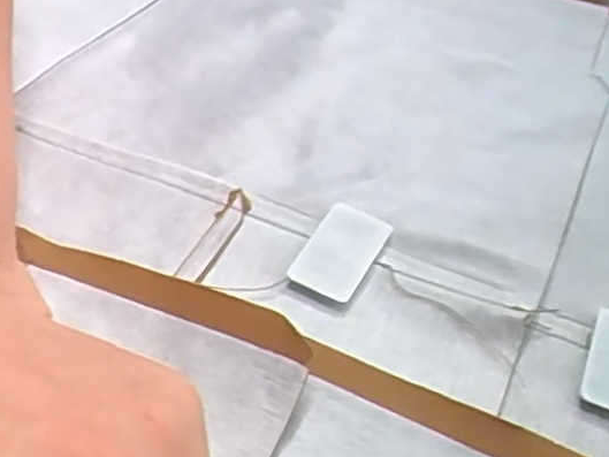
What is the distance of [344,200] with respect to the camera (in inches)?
9.72

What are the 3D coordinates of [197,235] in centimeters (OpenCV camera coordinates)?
(-3.1, 0.2, 23.4)

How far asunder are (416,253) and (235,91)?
9.8 centimetres

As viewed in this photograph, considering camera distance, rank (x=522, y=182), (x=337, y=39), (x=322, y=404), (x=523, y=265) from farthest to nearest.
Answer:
1. (x=337, y=39)
2. (x=522, y=182)
3. (x=523, y=265)
4. (x=322, y=404)

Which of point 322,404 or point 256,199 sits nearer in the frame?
point 322,404

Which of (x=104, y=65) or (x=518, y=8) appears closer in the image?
(x=104, y=65)

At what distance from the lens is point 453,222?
0.801 ft

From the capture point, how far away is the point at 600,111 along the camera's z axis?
30.5 centimetres

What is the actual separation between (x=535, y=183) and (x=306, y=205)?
0.256ft

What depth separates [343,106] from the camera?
0.948 feet

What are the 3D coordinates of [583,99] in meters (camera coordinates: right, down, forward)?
(0.108, -0.050, 0.312)

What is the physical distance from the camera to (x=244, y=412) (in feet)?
0.617

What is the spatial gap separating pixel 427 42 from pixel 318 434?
0.196 metres

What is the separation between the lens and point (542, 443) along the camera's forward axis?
19.1 cm

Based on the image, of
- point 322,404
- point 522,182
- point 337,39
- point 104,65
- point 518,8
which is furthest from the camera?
point 518,8

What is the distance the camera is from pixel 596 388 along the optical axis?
207mm

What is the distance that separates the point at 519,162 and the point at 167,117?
0.121 m

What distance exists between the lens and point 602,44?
13.63 inches

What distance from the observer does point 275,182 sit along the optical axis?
251 millimetres

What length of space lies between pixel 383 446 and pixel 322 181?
9.5cm

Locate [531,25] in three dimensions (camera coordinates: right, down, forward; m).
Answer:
(0.101, -0.090, 0.359)

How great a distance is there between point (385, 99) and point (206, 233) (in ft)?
0.318

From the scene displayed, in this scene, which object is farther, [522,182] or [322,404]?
[522,182]
